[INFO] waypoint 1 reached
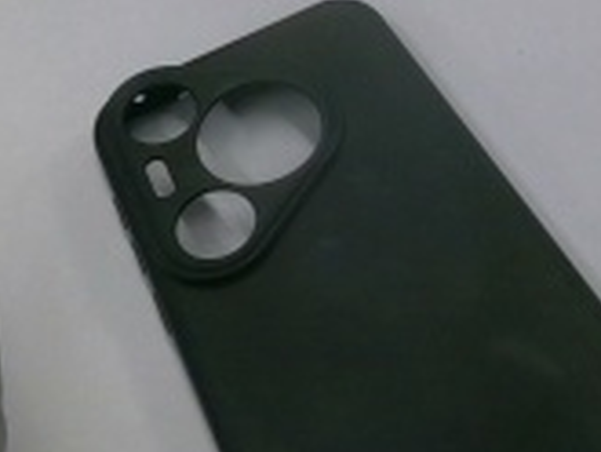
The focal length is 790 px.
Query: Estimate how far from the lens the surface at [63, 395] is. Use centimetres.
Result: 16.6
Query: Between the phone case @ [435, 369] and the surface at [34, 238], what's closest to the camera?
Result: phone case @ [435, 369]
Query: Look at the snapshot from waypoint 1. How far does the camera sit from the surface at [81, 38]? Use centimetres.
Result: 22.3
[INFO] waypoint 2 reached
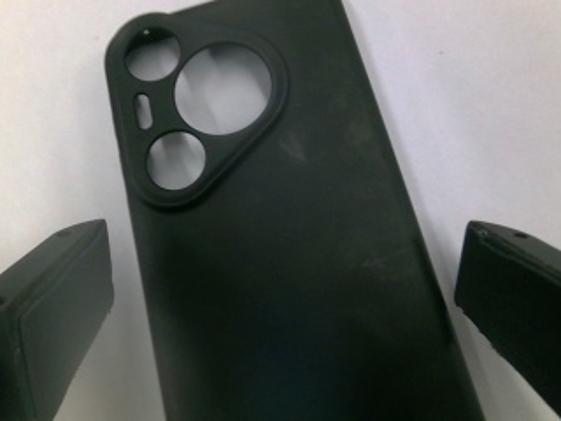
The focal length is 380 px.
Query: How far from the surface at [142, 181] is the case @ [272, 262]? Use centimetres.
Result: 4.4
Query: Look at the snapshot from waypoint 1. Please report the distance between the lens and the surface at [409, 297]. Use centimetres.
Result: 15.5
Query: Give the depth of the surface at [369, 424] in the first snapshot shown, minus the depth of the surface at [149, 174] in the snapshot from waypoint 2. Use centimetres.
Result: 2.8
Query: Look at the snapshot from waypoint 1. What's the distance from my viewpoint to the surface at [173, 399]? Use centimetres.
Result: 16.2
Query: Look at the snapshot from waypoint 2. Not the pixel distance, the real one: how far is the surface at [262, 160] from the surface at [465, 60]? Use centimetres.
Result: 6.9
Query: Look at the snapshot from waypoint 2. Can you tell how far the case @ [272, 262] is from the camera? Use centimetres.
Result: 10.2
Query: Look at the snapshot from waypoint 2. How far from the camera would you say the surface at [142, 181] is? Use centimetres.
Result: 10.8
